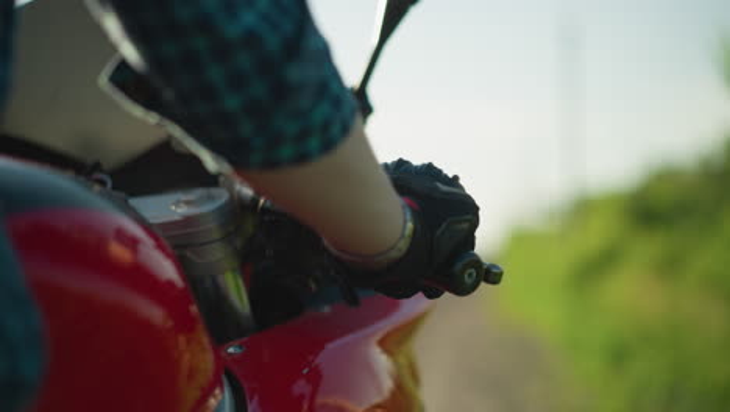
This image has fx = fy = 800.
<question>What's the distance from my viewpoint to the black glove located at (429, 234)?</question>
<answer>Roughly 664 mm</answer>
